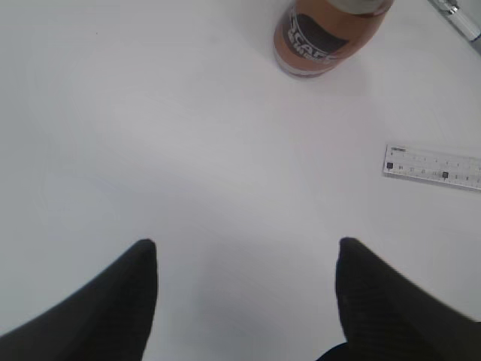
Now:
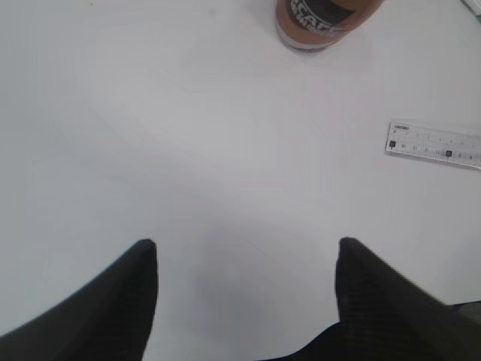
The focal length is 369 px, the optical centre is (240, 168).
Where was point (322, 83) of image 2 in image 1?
[319, 107]
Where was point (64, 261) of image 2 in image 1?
[66, 283]
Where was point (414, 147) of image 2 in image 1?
[411, 169]
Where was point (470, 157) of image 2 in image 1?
[467, 178]
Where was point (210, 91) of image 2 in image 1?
[211, 115]
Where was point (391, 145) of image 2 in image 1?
[389, 167]
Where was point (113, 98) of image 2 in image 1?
[117, 123]
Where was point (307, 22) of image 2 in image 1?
[304, 51]
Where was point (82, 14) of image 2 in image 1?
[88, 43]
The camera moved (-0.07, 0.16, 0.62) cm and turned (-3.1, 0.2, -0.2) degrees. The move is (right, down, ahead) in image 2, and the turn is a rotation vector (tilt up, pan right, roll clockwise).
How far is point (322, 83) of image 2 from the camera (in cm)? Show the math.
Same point in image 1: (319, 107)
Lens distortion: small
With the camera's turn undone = (319, 107) rotated by (3.1, -0.2, 0.2) degrees = (319, 87)
Disparity in y = 87 - 83 = 4 px, too small to triangulate
Estimated depth ≈ 30.6 cm
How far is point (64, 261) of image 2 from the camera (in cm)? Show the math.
Same point in image 1: (66, 283)
Lens distortion: small
With the camera's turn undone = (66, 283) rotated by (3.1, -0.2, 0.2) degrees = (67, 261)
Disparity in x = 67 - 64 = 3 px, too small to triangulate
Estimated depth ≈ 28.2 cm
